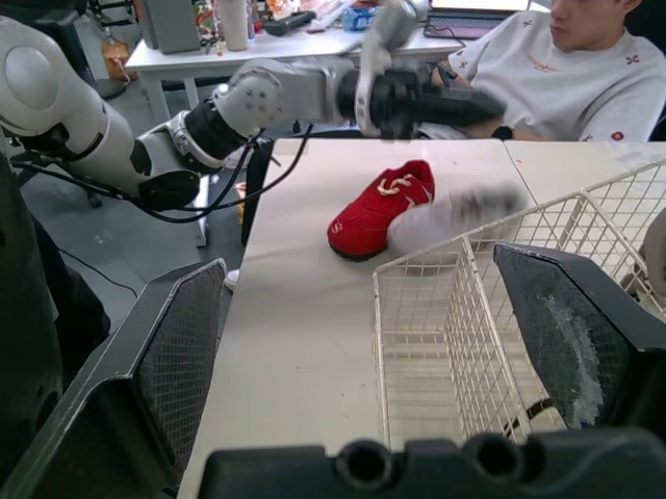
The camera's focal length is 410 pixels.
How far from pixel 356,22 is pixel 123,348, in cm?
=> 145.0 centimetres.
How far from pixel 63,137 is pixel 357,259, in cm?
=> 30.4 centimetres.
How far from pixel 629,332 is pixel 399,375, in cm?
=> 32.2 centimetres.
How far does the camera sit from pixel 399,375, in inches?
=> 14.4 inches.
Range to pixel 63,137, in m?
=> 0.318 metres.
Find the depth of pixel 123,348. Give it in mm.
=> 63 millimetres.
